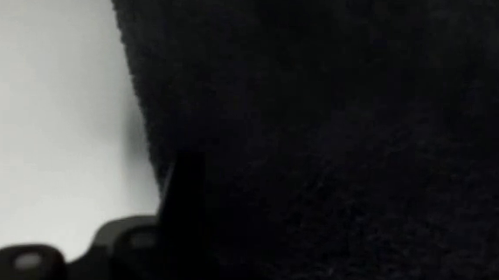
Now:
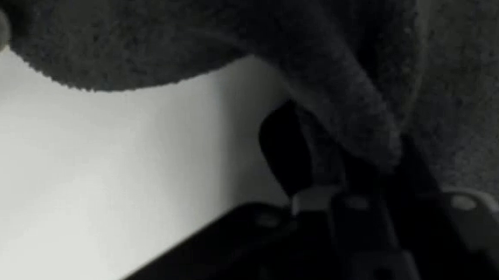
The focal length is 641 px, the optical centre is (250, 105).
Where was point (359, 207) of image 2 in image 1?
on the gripper
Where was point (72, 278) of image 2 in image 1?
out of view
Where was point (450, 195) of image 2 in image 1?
on the gripper
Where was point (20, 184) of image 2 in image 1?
out of view
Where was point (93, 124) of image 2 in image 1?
out of view
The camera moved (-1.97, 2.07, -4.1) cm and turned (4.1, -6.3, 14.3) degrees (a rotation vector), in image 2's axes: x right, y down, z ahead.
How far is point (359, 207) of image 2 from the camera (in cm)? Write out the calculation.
In image 1: it moves with the camera, so can't triangulate
Depth by eye ≈ 12.7 cm
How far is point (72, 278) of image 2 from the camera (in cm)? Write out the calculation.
In image 1: out of view, so can't triangulate
Depth by eye ≈ 22.1 cm
